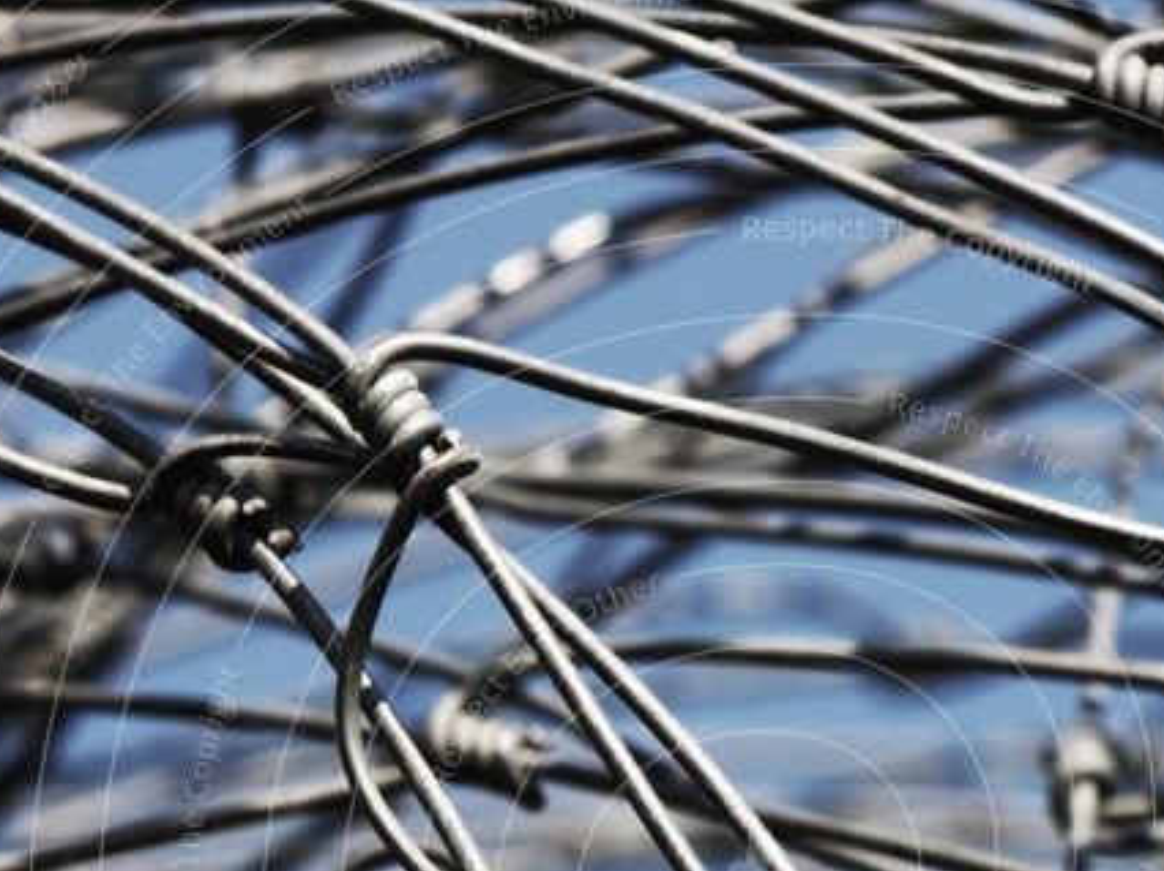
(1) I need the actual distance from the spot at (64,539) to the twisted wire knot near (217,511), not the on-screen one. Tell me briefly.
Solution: The distance is about 17.0 centimetres.
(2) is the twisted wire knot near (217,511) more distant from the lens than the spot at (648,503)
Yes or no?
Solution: no
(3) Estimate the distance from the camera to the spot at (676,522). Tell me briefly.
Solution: Approximately 69.8 centimetres.
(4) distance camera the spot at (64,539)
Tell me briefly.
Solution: 70.7 centimetres or so.
